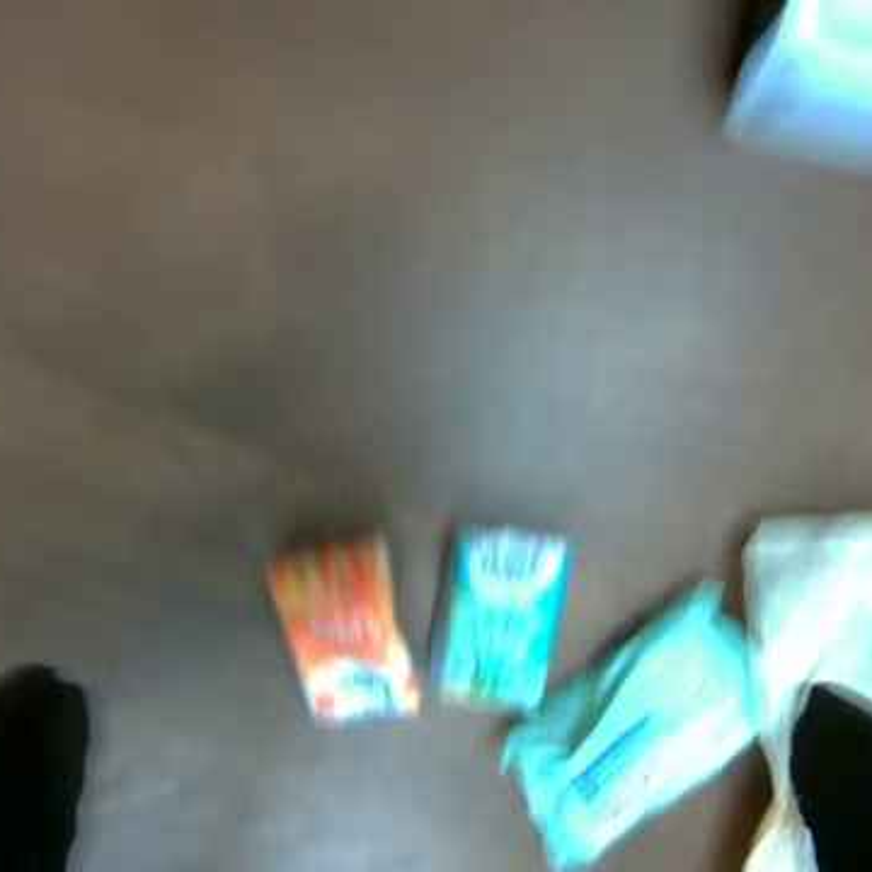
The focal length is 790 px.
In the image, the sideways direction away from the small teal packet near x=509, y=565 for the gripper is left.
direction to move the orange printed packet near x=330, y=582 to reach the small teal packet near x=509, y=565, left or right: right
